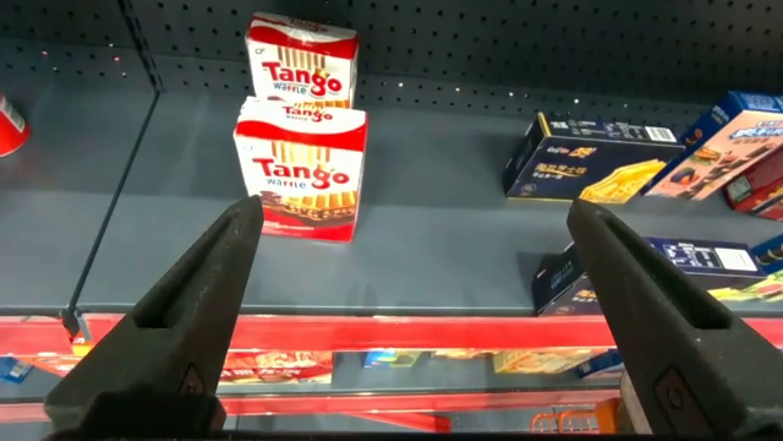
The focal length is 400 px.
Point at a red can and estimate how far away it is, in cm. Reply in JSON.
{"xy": [20, 129], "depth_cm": 44.2}
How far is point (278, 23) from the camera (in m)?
0.394
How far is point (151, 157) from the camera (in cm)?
46.6
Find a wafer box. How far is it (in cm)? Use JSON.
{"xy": [300, 145], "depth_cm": 31.3}
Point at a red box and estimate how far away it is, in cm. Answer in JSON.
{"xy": [754, 190], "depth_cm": 53.2}
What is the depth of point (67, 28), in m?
0.449
